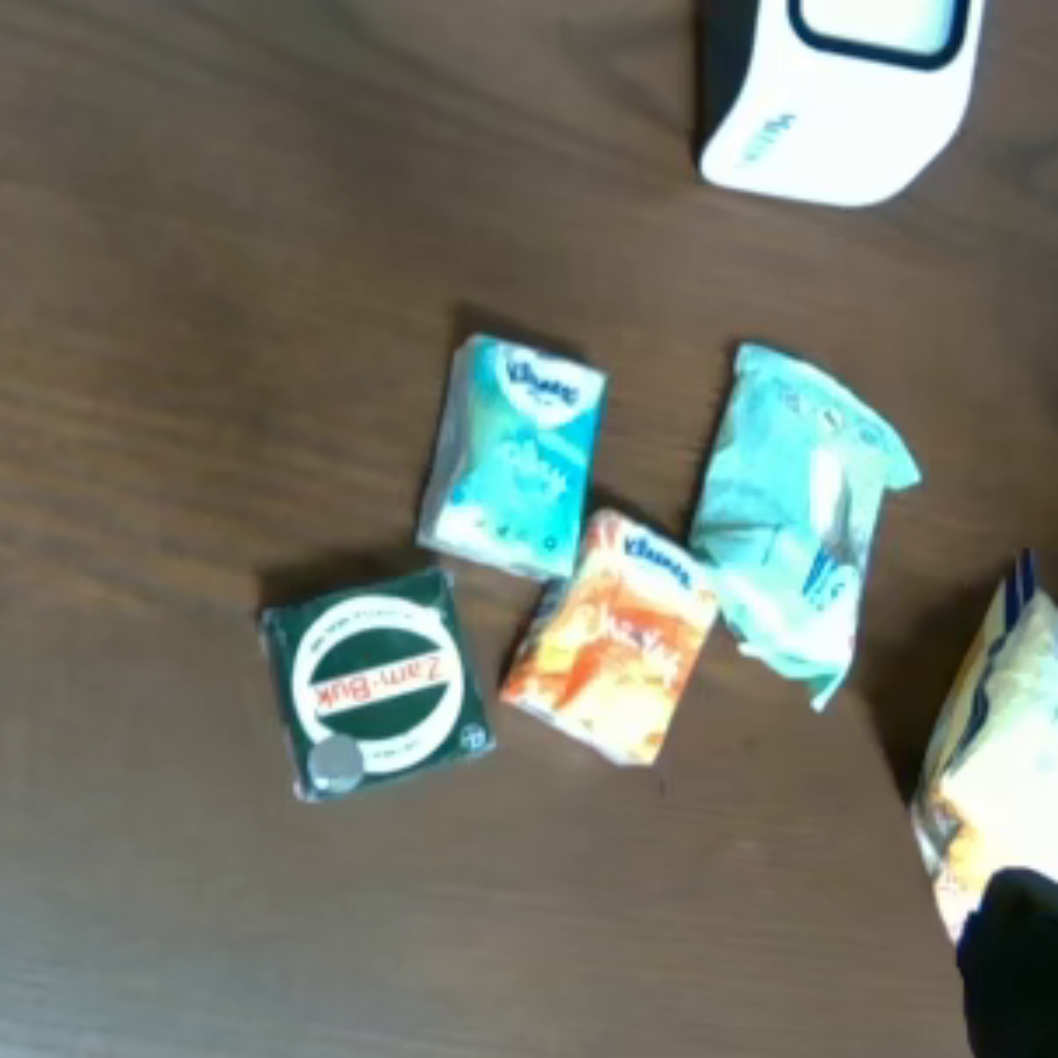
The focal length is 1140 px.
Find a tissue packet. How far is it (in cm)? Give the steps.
Location: (804, 466)
Endpoints: (704, 494), (867, 556)
Apparent size = √((867 - 704)² + (556 - 494)²) = 174 px
Physical size ≈ 6.0 cm
Depth = focal length · physical size / apparent size = 1140 · 6.0 / 174 = 39.3 cm
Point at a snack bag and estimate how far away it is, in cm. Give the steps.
Location: (626, 619)
Endpoints: (571, 736), (667, 542)
Apparent size = √((667 - 571)² + (736 - 542)²) = 216 px
Physical size ≈ 7.4 cm
Depth = focal length · physical size / apparent size = 1140 · 7.4 / 216 = 39.1 cm
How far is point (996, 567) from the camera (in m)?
0.45
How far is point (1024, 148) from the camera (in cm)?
49.6
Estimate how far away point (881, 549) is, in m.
0.44
